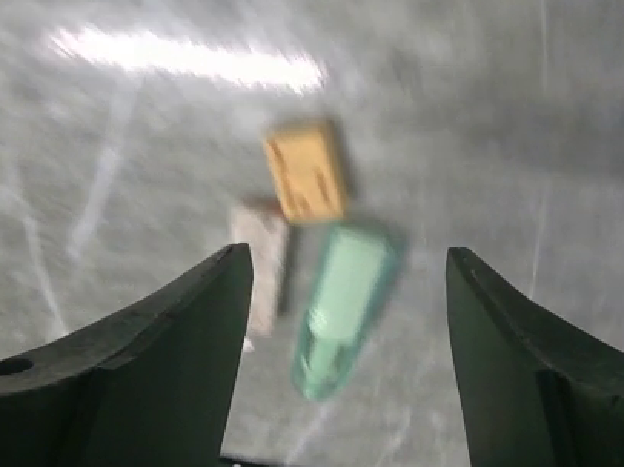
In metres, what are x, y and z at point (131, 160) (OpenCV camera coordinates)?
(-0.069, -0.028, 0.236)

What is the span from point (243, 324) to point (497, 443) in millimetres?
72

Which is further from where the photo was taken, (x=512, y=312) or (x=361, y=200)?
(x=361, y=200)

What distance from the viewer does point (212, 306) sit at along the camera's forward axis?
0.396 ft

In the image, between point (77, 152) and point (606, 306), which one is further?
point (77, 152)

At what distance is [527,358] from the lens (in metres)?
0.08

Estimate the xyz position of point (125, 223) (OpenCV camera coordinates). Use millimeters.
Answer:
(-75, -4, 251)

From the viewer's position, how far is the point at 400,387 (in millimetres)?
261

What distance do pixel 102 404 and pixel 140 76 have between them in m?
0.17

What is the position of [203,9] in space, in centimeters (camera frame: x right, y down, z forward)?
(-3.6, -7.4, 19.9)

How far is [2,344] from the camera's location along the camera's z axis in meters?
0.31

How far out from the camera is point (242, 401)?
0.29 meters

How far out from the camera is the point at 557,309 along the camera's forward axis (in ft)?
0.73

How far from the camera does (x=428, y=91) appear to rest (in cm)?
19.5

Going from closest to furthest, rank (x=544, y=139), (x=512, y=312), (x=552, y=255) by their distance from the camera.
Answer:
(x=512, y=312)
(x=544, y=139)
(x=552, y=255)

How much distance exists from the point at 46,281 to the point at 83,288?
0.70 inches

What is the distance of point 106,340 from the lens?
0.302ft

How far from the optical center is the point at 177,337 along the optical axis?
10.1cm

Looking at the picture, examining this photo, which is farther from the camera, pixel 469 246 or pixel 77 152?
pixel 77 152

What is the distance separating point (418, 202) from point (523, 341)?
13.2cm

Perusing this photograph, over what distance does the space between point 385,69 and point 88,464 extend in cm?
15.4

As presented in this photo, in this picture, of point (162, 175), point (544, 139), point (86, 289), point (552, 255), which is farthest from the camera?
point (86, 289)

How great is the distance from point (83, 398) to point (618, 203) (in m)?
0.18
